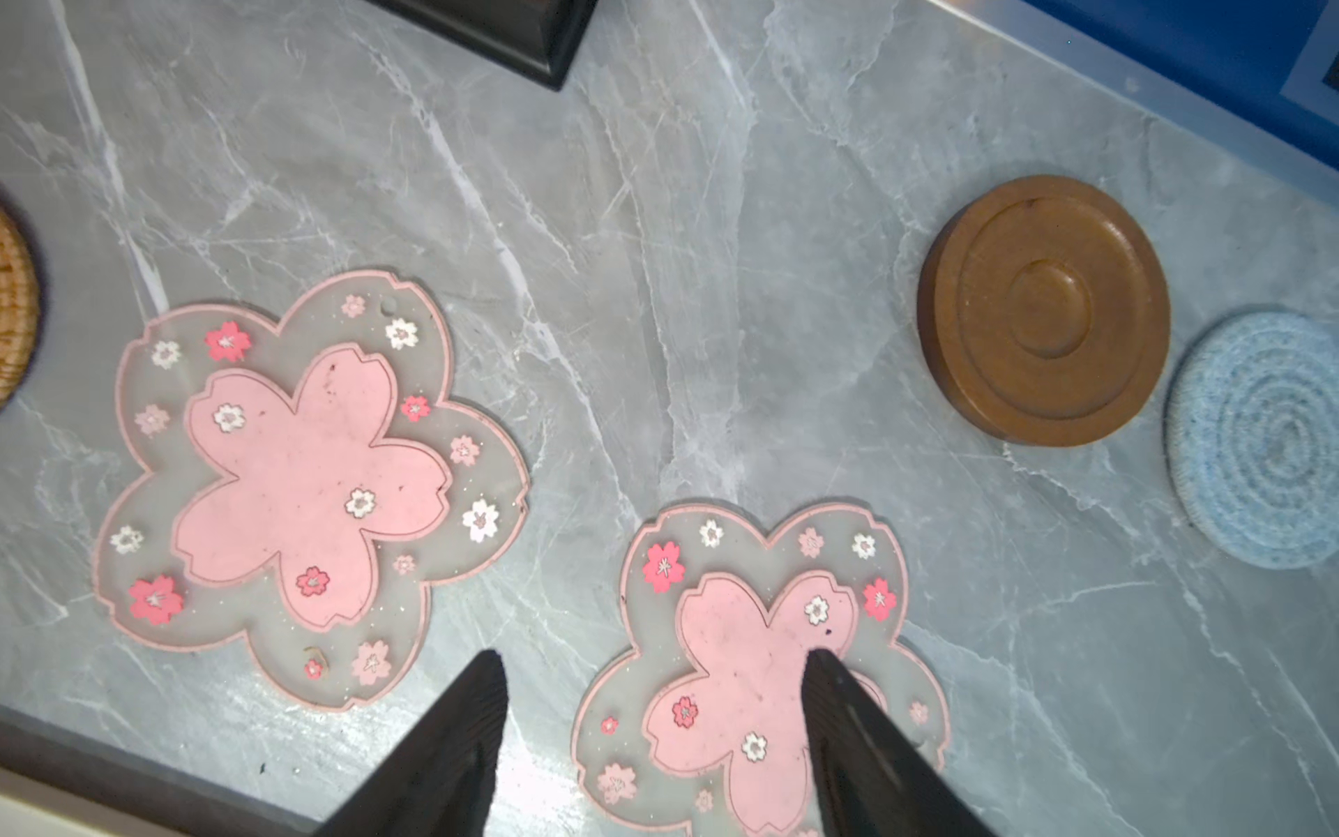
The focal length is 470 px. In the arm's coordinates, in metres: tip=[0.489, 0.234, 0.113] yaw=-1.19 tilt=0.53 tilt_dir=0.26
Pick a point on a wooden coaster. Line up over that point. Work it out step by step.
Wooden coaster: pixel (1042, 312)
Going straight down, the gripper lands at: (631, 555)
Error right in the image: about 0.178 m
Error up in the image: about 0.095 m
Image right, in the arm's axes = (cos(yaw), sin(yaw)) = (cos(-1.19), sin(-1.19)) = (0.372, -0.928)
Image up, in the arm's axes = (-sin(yaw), cos(yaw)) = (0.928, 0.372)
Move = error right * image right + error up * image up = 0.178 * (0.372, -0.928) + 0.095 * (0.928, 0.372) = (0.154, -0.130) m
Goal = tip + move = (0.489, 0.234) + (0.154, -0.130) = (0.643, 0.104) m
Length of the move = sqrt(0.154^2 + (-0.130)^2) = 0.202 m
Lined up before moving (within 0.02 m)? 0.202 >= 0.02, so no
